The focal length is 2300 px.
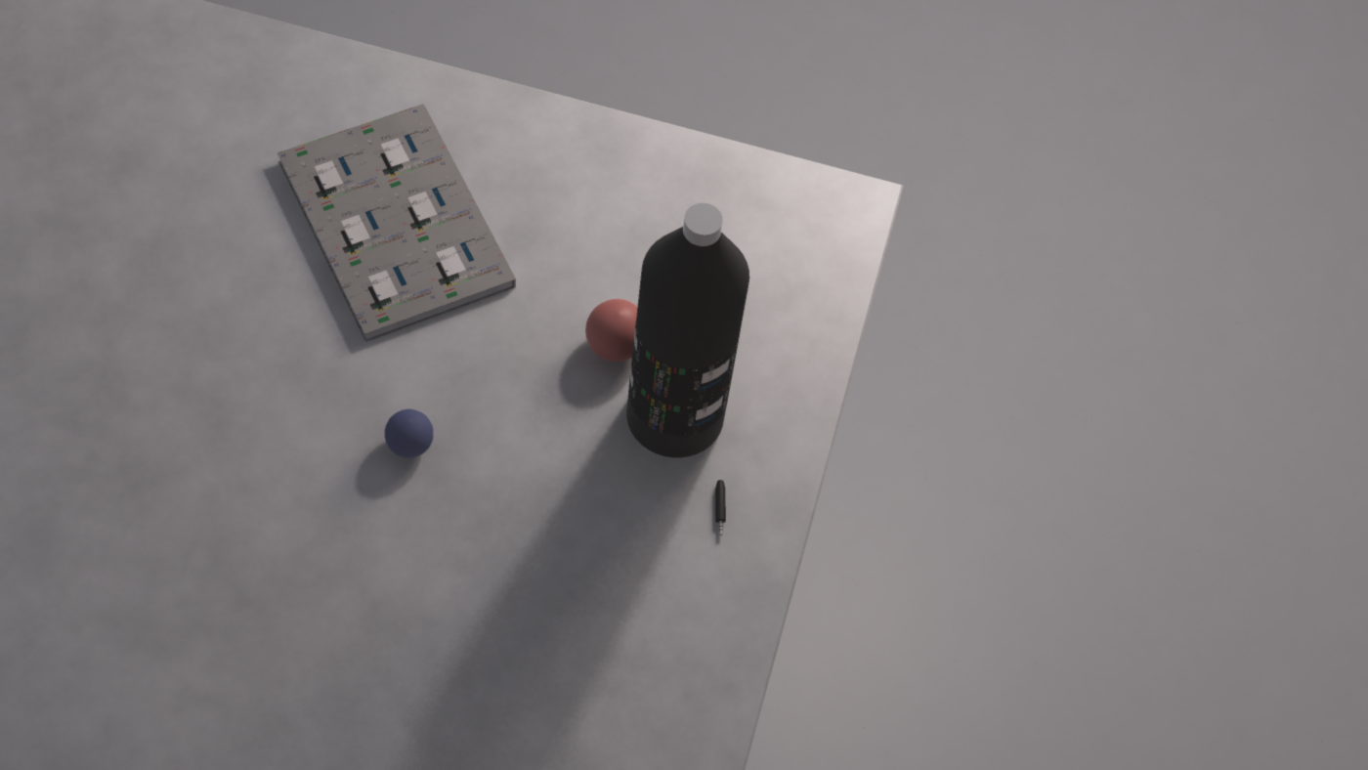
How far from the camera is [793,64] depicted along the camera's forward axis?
3184mm

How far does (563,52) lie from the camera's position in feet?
10.386

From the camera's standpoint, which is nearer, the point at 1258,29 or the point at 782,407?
the point at 782,407

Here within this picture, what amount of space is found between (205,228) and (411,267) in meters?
0.198

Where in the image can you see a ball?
(408, 433)

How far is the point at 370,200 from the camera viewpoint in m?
2.131

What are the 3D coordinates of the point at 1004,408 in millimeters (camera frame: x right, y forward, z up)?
(408, 2930, -31)

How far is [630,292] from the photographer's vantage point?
6.953 feet

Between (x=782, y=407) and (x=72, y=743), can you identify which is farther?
(x=782, y=407)

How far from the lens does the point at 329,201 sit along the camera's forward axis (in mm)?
2127

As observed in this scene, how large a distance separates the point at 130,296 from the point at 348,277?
197mm

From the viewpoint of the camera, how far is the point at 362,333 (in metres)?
2.075

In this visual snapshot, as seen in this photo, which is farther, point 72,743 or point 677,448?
point 677,448

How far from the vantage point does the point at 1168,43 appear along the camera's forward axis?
3254 mm

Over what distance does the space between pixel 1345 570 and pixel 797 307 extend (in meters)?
1.062

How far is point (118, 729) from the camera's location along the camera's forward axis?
73.65 inches

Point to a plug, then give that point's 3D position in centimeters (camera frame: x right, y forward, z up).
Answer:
(720, 505), at (3.2, 200.5, -10.5)

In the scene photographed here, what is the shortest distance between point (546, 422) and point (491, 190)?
0.840 feet

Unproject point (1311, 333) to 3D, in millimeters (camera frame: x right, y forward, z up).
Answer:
(827, 3023, 68)
